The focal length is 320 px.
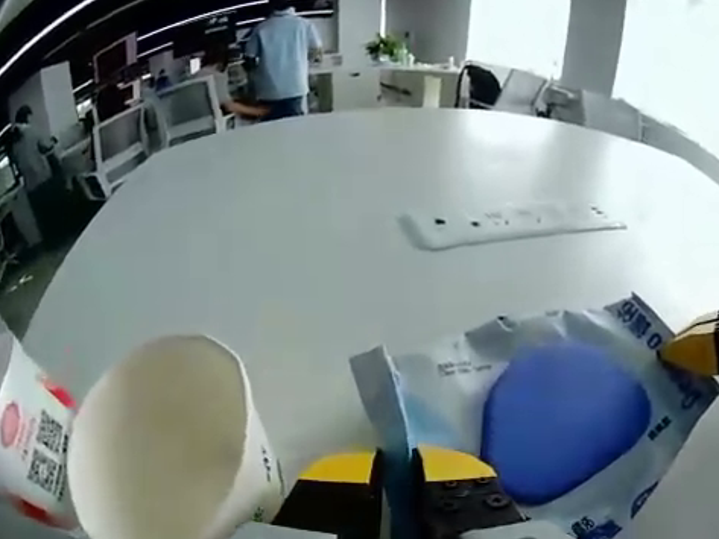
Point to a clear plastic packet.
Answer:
[561, 410]

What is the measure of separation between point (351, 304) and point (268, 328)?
2.27 inches

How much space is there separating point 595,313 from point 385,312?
14.3 cm

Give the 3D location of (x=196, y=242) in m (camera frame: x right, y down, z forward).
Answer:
(-0.161, -0.031, 0.290)

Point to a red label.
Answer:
(14, 433)

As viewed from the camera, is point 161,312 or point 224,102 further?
point 224,102

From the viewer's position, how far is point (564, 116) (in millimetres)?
2090

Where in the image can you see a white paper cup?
(166, 448)

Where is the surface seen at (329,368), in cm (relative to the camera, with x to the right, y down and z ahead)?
(-1.8, 5.5, 17.5)

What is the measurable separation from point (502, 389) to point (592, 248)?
0.23 m

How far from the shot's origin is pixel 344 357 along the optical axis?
0.592 ft

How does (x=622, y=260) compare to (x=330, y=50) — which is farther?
(x=330, y=50)

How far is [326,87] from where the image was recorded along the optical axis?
2.56 metres

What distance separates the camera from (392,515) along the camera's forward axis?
0.10m

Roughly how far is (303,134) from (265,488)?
583 mm

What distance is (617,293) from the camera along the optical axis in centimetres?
21.1

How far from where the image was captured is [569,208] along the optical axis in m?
0.33

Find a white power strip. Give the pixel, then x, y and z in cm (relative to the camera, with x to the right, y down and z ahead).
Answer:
(508,223), at (14.5, -4.8, 29.1)

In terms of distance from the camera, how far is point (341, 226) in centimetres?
28.9

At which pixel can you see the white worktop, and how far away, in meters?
[310,228], 0.291 meters

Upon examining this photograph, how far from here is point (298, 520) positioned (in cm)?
6.1
